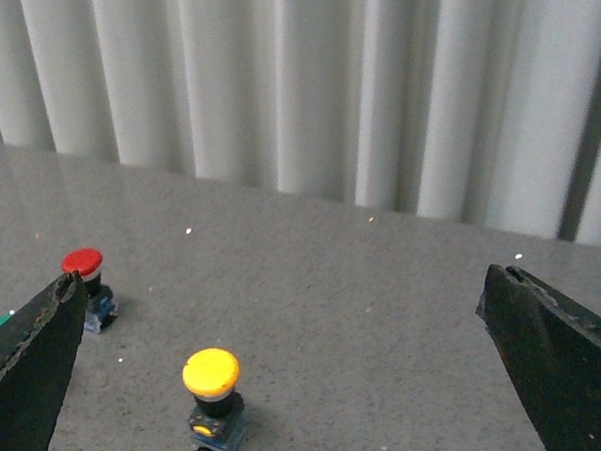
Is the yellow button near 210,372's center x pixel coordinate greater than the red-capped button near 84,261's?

yes

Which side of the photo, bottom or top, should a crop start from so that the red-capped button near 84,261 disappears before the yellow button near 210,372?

top

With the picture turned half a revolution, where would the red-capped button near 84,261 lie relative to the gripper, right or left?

right

